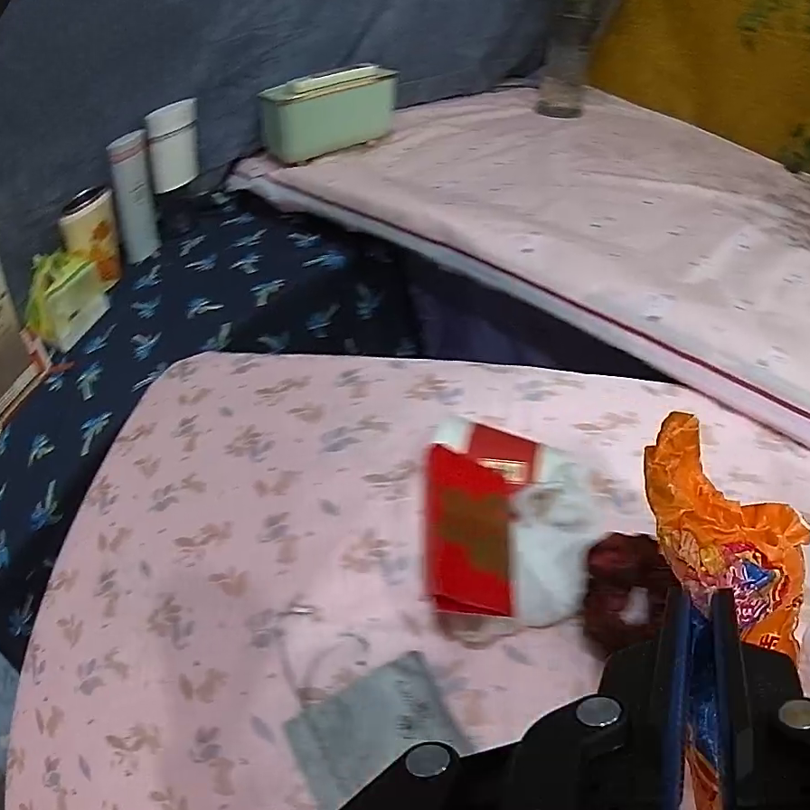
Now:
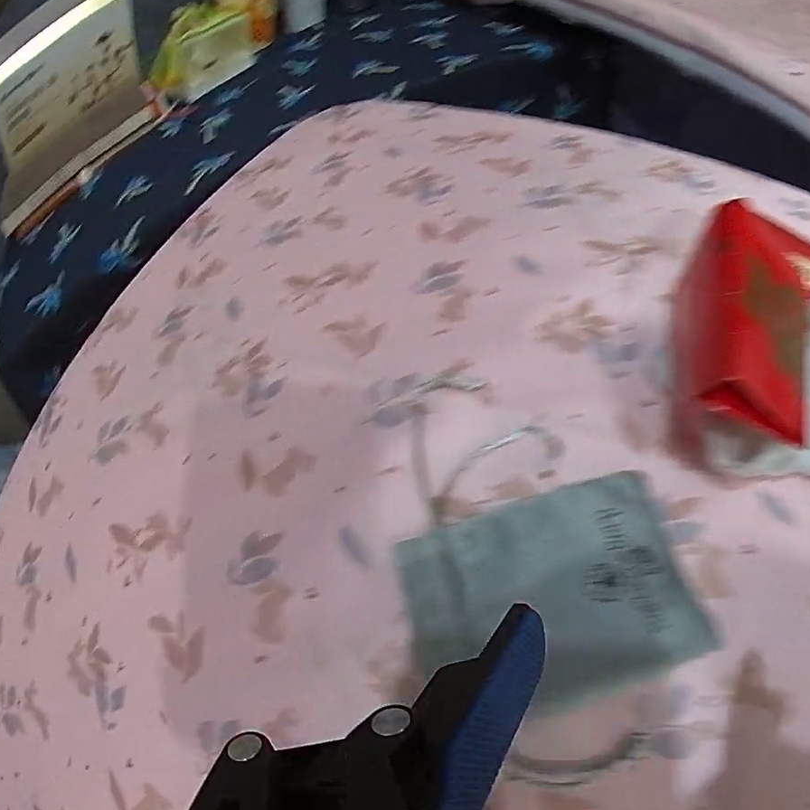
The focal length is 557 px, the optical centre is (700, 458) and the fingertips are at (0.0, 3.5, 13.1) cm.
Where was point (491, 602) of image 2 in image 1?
[342, 751]
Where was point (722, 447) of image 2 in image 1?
[462, 625]
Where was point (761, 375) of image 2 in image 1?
[459, 582]
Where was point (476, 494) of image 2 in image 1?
[324, 683]
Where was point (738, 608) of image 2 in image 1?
[495, 729]
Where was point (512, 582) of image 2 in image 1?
[352, 736]
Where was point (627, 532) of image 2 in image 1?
[414, 694]
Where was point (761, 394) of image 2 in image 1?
[460, 597]
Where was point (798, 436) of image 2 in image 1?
[506, 609]
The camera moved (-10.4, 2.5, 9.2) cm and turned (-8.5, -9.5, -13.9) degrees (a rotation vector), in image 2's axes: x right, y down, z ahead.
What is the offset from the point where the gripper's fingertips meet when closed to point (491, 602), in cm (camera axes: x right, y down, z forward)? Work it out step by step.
In image 1: (342, 751)
Lens distortion: too large to triangulate
Depth by eye: about 16.8 cm
Right of the camera: about -6.8 cm
Down from the camera: about 4.7 cm
Offset = (right, down, depth) - fingertips = (-6.8, 4.7, 16.8) - (0.0, 3.5, 13.1) = (-6.8, 1.2, 3.7) cm
Between the fingers? no
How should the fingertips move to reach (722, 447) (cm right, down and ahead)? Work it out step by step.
In image 1: (462, 625)
Lens distortion: too large to triangulate
Depth by eye: about 21.2 cm
Right of the camera = (x - centre x) * depth / focal length = (722 - 700) * 21.2 / 557 = 0.8 cm
Down from the camera = (y - centre y) * depth / focal length = (447 - 458) * 21.2 / 557 = -0.4 cm
Offset = (right, down, depth) - fingertips = (0.8, -0.4, 21.2) - (0.0, 3.5, 13.1) = (0.8, -3.9, 8.1) cm
Between the fingers? no
